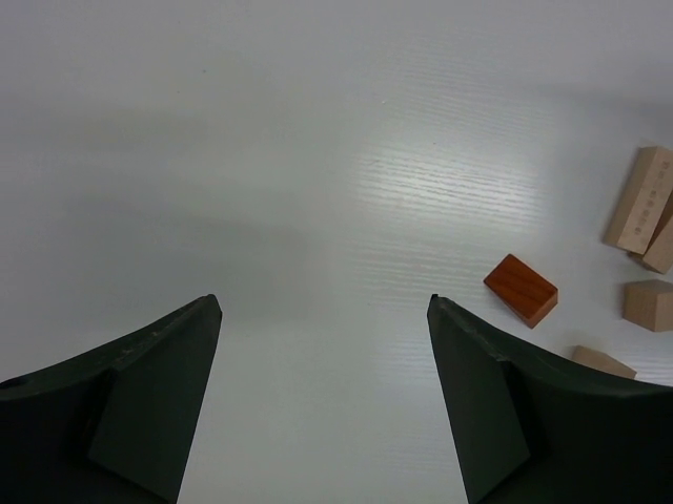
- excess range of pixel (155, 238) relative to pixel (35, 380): 0.204 metres
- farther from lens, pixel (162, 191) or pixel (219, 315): pixel (162, 191)
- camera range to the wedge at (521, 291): 0.293 metres
